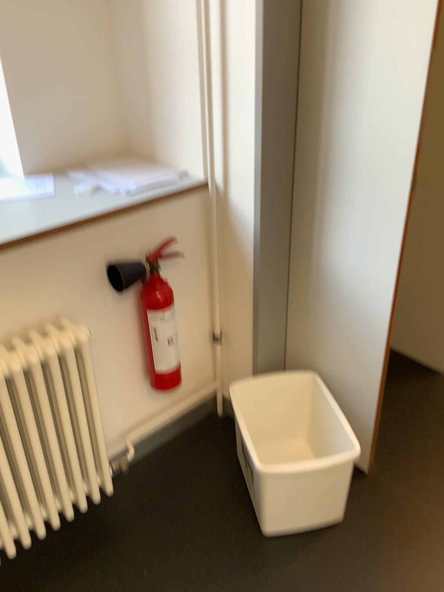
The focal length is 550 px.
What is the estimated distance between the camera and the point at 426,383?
7.69ft

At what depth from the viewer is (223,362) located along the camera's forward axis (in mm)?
2126

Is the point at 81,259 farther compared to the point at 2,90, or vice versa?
the point at 2,90

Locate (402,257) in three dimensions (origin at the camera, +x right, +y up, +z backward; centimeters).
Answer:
(75, 16, -227)

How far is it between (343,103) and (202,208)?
0.57 meters

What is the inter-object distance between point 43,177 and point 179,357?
784 mm

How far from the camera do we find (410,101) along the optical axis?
134cm

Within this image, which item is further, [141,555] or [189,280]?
[189,280]

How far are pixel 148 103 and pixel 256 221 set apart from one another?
579mm

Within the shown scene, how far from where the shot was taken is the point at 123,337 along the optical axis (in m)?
1.77

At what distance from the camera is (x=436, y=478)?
1.89 m

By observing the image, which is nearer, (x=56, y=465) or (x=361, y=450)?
(x=56, y=465)

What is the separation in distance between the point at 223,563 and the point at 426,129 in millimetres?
1660

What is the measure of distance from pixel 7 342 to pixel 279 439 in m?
1.05

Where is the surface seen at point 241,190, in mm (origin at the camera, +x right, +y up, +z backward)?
(59, 324, -1676)

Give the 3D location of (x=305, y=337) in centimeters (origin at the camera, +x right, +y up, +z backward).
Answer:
(29, -14, -192)

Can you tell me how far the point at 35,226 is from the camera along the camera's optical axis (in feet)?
4.72

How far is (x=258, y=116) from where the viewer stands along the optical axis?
1.51m

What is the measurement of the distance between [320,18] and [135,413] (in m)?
1.39

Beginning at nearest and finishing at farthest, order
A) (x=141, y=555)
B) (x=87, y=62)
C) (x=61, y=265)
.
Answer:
1. (x=61, y=265)
2. (x=141, y=555)
3. (x=87, y=62)

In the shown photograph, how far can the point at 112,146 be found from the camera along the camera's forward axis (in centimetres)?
201

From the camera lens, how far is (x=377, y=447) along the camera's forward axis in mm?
2015

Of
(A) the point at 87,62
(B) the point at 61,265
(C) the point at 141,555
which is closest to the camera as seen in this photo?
(B) the point at 61,265
